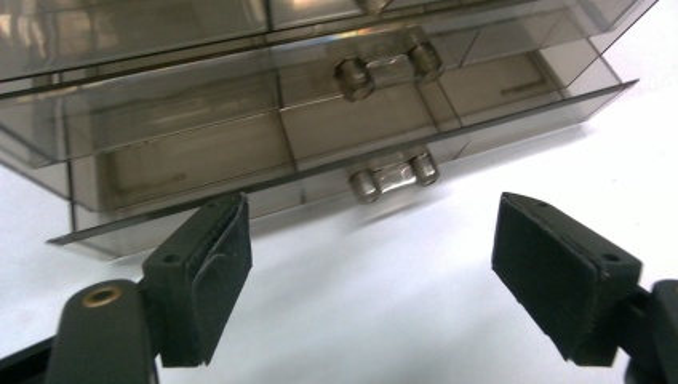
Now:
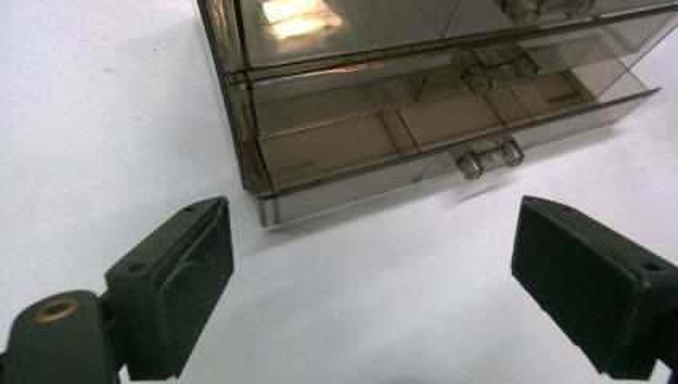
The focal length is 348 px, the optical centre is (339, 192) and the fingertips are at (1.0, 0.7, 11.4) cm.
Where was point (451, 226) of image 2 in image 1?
[355, 251]
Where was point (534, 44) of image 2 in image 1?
[449, 26]
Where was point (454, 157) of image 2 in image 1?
[348, 174]
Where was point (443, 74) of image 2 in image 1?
[306, 73]
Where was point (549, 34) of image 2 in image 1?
[474, 11]
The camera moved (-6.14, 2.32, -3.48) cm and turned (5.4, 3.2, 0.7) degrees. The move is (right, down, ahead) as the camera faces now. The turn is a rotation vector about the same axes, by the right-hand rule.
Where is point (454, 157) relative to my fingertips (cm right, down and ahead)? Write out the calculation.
In image 1: (348, 174)
Lens distortion: small
With the camera's turn undone = (348, 174) rotated by (-5.4, -3.2, -0.7) degrees = (329, 207)
Parallax in x = 329 - 454 = -125 px
Pixels from centre = 329 - 339 = -10 px
Depth = (focal length × move right - pixels from centre × move ahead) / parallax = (348 × (-6.14) - (-10) × (-3.48)) / (-125) = (-2136.72 - 34.8) / (-125) = -2171.52 / (-125) = 17.4 cm
Right of the camera = (x - centre x) × depth / focal length = (454 - 339) × 17.4 / 348 = 5.7 cm
Down from the camera = (y - centre y) × depth / focal length = (157 - 192) × 17.4 / 348 = -1.8 cm
Offset = (right, down, depth) - fingertips = (5.7, -1.8, 17.4) - (1.0, 0.7, 11.4) = (4.7, -2.5, 6.0) cm
Between the fingers? no
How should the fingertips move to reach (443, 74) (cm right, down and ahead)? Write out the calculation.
In image 1: (306, 73)
Lens distortion: small
With the camera's turn undone = (306, 73) rotated by (-5.4, -3.2, -0.7) degrees = (286, 108)
Parallax in x = 286 - 443 = -157 px
Pixels from centre = 286 - 339 = -53 px
Depth = (focal length × move right - pixels from centre × move ahead) / parallax = (348 × (-6.14) - (-53) × (-3.48)) / (-157) = (-2136.72 - 184.44) / (-157) = -2321.16 / (-157) = 14.8 cm
Right of the camera = (x - centre x) × depth / focal length = (443 - 339) × 14.8 / 348 = 4.4 cm
Down from the camera = (y - centre y) × depth / focal length = (74 - 192) × 14.8 / 348 = -5.0 cm
Offset = (right, down, depth) - fingertips = (4.4, -5.0, 14.8) - (1.0, 0.7, 11.4) = (3.4, -5.7, 3.4) cm
Between the fingers? no
